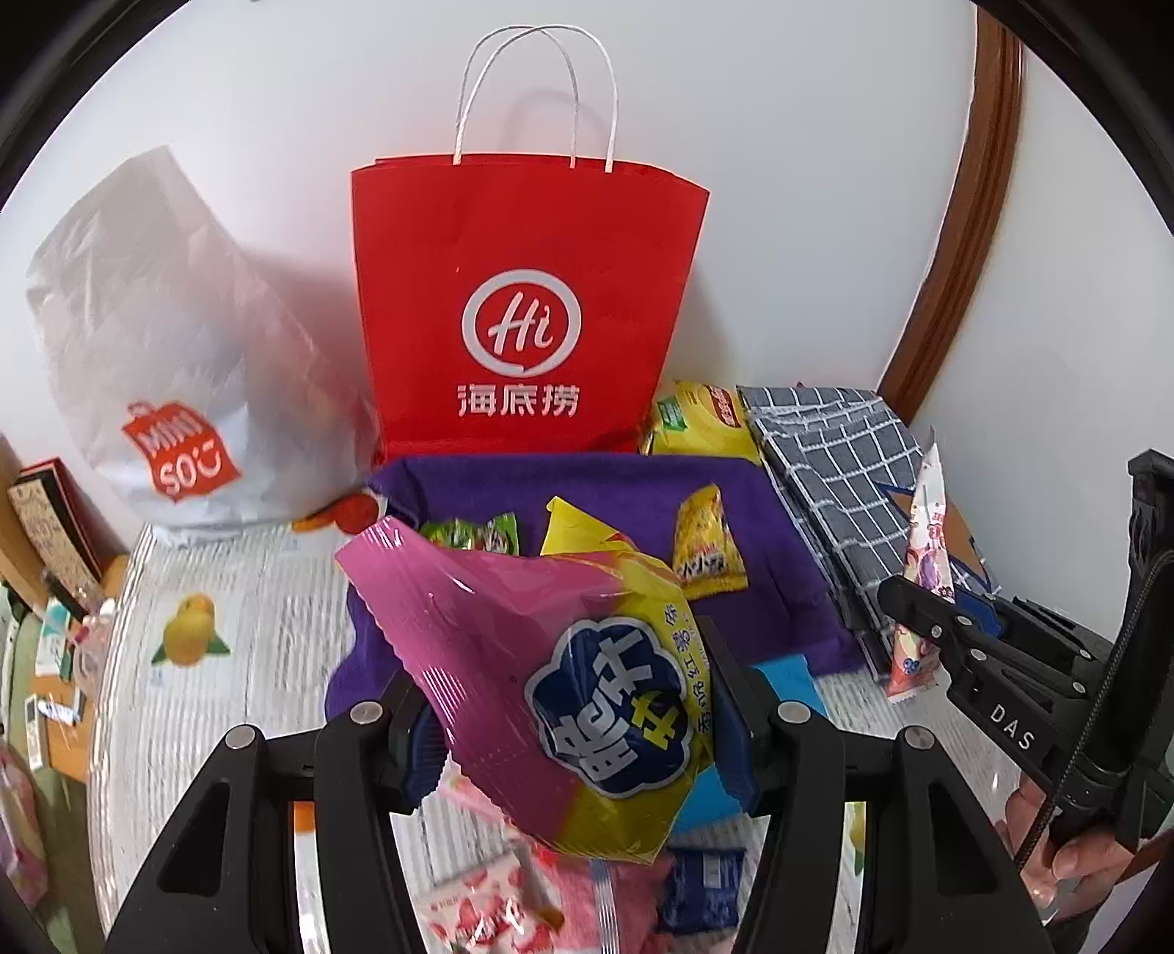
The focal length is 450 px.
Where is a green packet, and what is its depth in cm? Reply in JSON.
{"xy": [458, 534], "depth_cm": 28.7}
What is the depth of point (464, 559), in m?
0.08
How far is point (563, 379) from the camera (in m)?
0.34
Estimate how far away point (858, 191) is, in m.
0.35
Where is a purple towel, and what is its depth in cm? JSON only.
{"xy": [784, 614], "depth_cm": 33.2}
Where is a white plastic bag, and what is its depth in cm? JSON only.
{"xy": [242, 428], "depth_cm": 24.1}
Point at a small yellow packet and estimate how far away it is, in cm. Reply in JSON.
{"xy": [706, 561], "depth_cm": 33.4}
